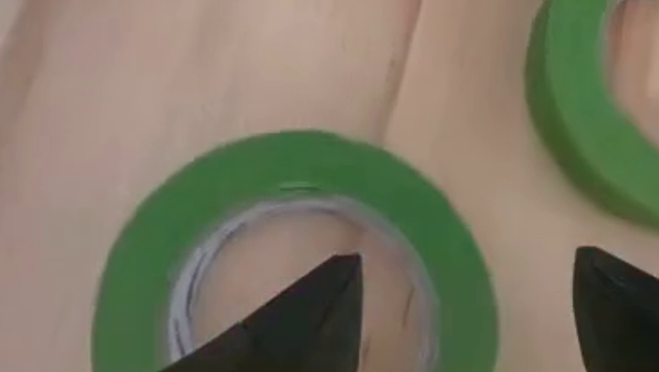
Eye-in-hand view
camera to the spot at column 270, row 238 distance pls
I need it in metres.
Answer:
0.205m.
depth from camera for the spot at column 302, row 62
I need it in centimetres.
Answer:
21.5cm.
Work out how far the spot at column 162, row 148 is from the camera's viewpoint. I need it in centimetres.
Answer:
21.2cm.
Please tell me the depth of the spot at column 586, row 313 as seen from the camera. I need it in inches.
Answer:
3.8in.
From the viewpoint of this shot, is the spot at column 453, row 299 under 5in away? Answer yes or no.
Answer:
No.
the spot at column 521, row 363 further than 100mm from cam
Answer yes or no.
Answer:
Yes.
